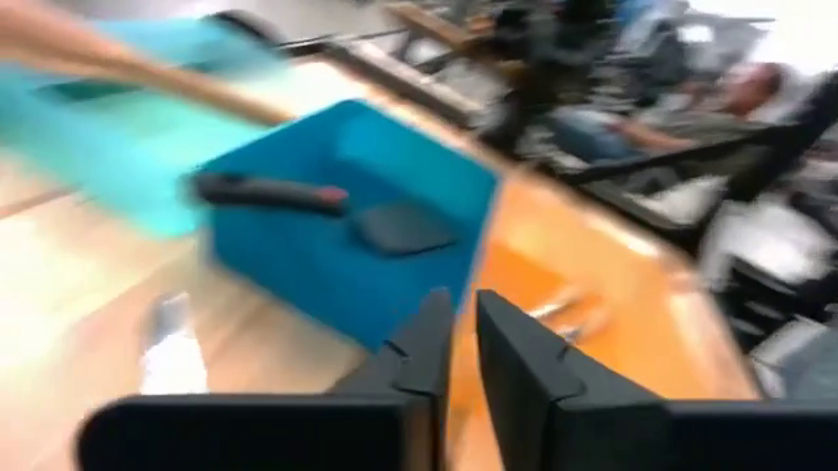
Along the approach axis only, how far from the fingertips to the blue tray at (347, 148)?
39cm
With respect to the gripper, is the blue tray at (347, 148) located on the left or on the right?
left
